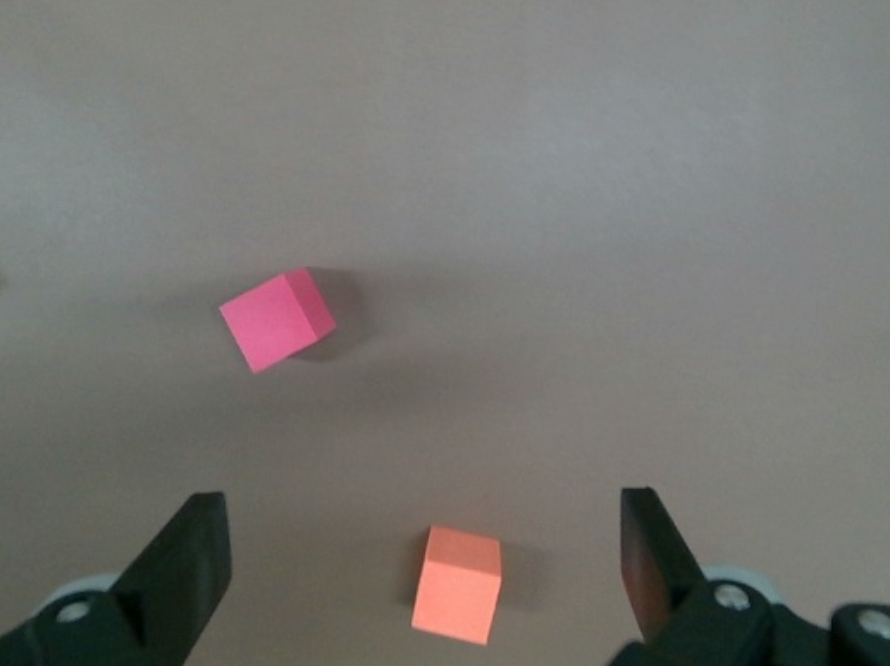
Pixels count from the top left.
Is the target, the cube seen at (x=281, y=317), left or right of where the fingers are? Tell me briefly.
Horizontally, the cube seen at (x=281, y=317) is offset from the gripper to the left.
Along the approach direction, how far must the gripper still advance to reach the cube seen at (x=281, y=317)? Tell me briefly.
The approach depth from the fingertips to the cube seen at (x=281, y=317) is about 34.7cm.
